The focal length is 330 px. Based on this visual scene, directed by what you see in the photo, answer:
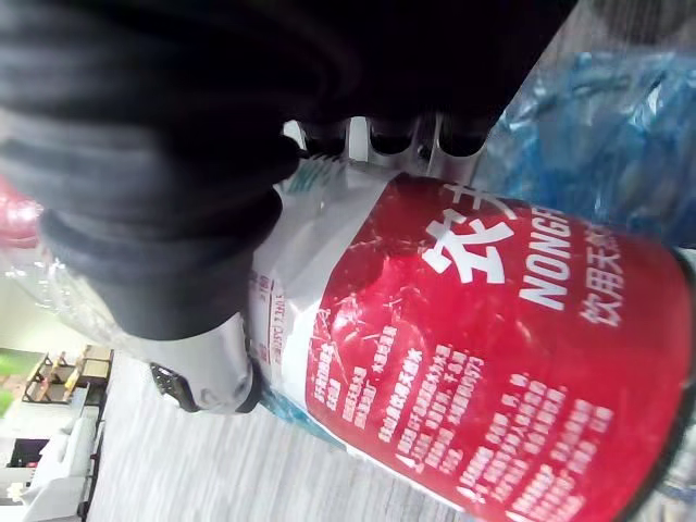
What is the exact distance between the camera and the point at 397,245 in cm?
6.3

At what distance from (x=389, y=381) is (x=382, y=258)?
0.073 feet

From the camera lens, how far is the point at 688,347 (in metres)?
0.05

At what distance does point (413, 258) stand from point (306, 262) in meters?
0.02

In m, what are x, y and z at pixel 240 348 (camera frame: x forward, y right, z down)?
(0.068, -0.020, 0.016)

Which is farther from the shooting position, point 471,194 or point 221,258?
point 471,194

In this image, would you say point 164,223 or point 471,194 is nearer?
point 164,223

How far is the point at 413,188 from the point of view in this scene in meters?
0.07

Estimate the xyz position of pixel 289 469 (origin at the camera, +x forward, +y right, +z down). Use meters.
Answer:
(0.713, -0.106, 0.427)

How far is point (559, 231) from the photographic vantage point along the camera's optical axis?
0.205 feet

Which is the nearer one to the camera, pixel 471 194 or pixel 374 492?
pixel 471 194

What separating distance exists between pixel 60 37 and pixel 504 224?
2.66 inches

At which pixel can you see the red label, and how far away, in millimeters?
[479,370], 53 millimeters

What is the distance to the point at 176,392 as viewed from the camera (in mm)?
76

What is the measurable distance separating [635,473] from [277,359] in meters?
0.06

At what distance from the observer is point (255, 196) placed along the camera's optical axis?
0.05 metres

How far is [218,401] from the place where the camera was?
78mm

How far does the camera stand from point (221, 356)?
2.52 inches
